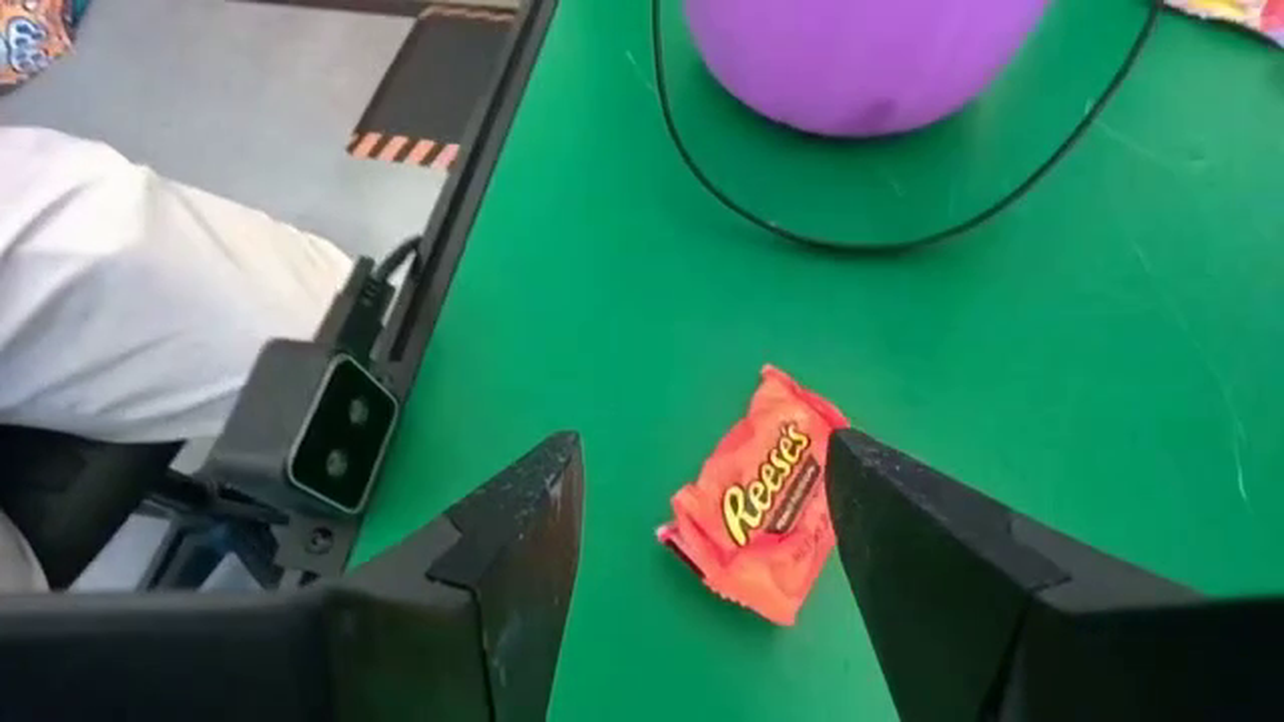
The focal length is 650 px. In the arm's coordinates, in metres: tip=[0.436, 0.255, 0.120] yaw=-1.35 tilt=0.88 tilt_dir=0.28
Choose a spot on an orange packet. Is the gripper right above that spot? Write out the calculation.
Orange packet: pixel (751, 532)
Where the gripper would land: (697, 580)
Error right in the picture ≈ 0.017 m
Error up in the picture ≈ 0.014 m
Picture right, in the arm's axes = (cos(yaw), sin(yaw)) = (cos(-1.35), sin(-1.35)) = (0.219, -0.976)
Picture up, in the arm's axes = (-sin(yaw), cos(yaw)) = (0.976, 0.219)
Move = error right · picture right + error up · picture up = 0.017 · (0.219, -0.976) + 0.014 · (0.976, 0.219) = (0.017, -0.014) m
Goal = tip + move = (0.436, 0.255) + (0.017, -0.014) = (0.453, 0.241) m
Length of the move = √(0.017² + (-0.014)²) = 0.022 m
Lined up (within 0.02 m)? 0.022 ≥ 0.02, so no
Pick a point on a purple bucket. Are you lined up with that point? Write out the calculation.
Purple bucket: pixel (849, 69)
Where the gripper would land: (697, 580)
Error right in the picture ≈ 0.064 m
Error up in the picture ≈ 0.177 m
Picture right, in the arm's axes = (cos(yaw), sin(yaw)) = (cos(-1.35), sin(-1.35)) = (0.219, -0.976)
Picture up, in the arm's axes = (-sin(yaw), cos(yaw)) = (0.976, 0.219)
Move = error right · picture right + error up · picture up = 0.064 · (0.219, -0.976) + 0.177 · (0.976, 0.219) = (0.187, -0.024) m
Goal = tip + move = (0.436, 0.255) + (0.187, -0.024) = (0.623, 0.231) m
Length of the move = √(0.187² + (-0.024)²) = 0.189 m
Lined up (within 0.02 m)? 0.189 ≥ 0.02, so no
